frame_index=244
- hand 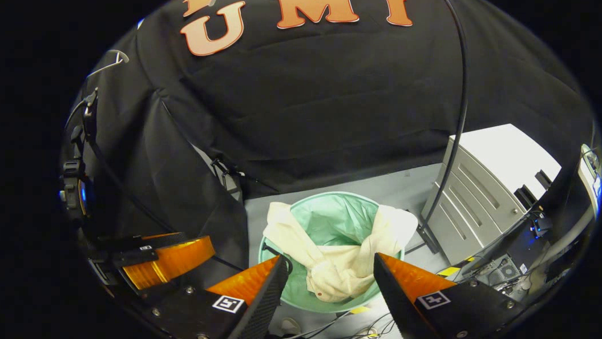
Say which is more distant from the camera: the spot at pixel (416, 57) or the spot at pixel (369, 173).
spot at pixel (369, 173)
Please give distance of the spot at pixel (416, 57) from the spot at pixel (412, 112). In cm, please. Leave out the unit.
34.0
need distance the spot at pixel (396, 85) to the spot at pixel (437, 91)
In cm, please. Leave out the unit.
27.2
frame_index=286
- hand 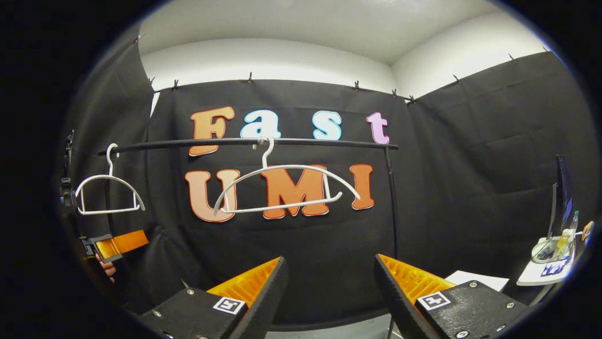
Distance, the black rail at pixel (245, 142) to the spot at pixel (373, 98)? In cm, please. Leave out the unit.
123.0
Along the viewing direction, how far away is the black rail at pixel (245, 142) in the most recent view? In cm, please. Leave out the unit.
44.7
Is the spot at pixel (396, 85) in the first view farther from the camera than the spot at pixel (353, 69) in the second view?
No.
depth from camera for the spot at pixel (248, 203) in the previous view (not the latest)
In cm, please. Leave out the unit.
117.5
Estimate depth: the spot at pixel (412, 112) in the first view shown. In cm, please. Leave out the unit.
76.9
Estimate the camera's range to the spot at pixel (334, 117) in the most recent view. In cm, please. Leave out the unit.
116.2
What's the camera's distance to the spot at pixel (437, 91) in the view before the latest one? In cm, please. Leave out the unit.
68.5
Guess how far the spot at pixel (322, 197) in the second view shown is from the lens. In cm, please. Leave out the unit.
101.3
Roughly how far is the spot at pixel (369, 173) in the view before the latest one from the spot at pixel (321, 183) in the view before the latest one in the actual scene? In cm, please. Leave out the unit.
28.7
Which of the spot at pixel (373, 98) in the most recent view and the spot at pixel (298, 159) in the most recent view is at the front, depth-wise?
spot at pixel (298, 159) in the most recent view
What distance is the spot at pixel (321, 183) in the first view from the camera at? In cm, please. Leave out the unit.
104.3
